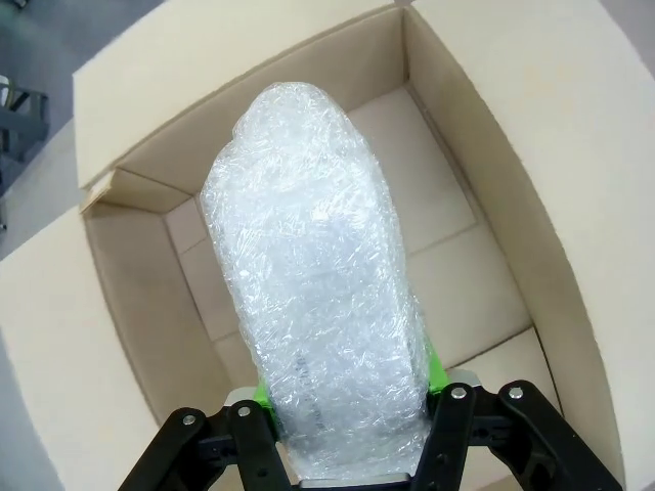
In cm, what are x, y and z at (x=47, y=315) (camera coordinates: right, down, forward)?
(-20.3, 4.8, 21.3)

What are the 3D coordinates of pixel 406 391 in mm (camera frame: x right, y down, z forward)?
(24, 43, 105)

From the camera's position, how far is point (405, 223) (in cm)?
27.4

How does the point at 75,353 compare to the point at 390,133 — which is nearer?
the point at 75,353

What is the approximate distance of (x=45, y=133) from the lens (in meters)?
1.524

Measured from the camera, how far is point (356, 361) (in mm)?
103

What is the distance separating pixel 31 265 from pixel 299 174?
24.9 centimetres

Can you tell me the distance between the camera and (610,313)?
150mm

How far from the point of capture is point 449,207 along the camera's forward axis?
26.7 cm

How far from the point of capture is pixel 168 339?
25.1 cm

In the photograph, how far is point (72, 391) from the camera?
0.208 meters

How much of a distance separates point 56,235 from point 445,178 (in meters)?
0.291

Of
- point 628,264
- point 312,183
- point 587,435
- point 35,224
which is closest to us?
point 312,183

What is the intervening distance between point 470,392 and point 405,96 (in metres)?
0.240

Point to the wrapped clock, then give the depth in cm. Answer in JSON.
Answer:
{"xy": [312, 298], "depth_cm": 10.0}

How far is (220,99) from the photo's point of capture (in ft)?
0.682

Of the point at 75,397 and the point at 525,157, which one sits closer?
the point at 525,157
